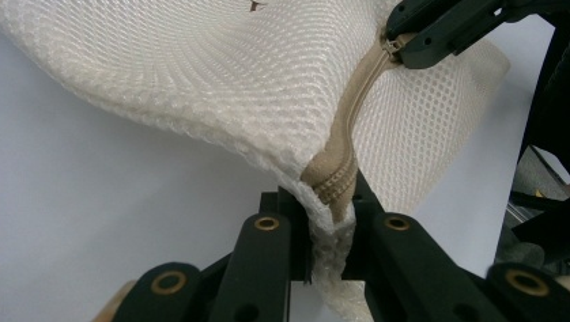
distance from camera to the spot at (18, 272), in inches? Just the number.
3.7

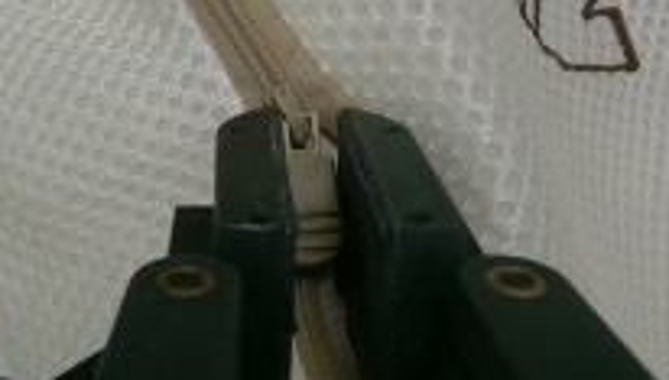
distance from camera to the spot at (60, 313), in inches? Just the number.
4.4

